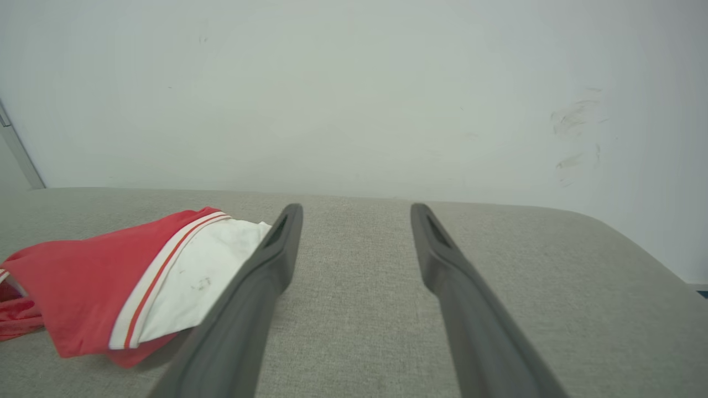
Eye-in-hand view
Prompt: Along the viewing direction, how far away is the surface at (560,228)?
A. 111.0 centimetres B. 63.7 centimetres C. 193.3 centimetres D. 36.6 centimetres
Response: D

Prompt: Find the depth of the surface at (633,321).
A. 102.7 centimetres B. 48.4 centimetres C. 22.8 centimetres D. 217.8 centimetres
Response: C

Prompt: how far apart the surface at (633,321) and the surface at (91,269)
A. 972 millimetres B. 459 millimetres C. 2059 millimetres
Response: B

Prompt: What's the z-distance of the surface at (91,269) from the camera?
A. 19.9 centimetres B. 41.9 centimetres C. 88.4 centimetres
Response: A

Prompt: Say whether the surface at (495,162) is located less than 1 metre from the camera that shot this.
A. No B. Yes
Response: B

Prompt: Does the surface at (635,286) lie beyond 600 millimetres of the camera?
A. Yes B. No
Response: B

